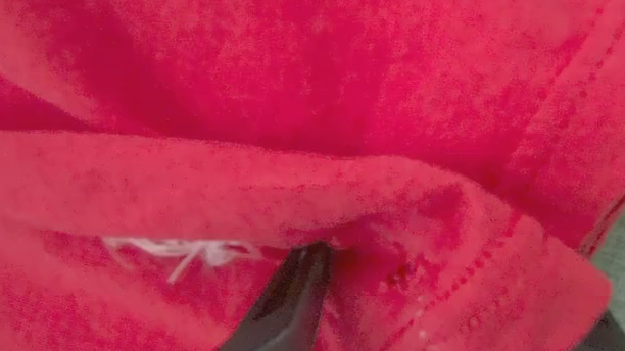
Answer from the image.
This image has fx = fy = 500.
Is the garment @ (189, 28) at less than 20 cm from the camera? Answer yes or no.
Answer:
yes
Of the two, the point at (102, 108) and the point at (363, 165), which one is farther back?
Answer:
the point at (102, 108)
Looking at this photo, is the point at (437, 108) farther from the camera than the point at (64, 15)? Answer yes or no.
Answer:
no
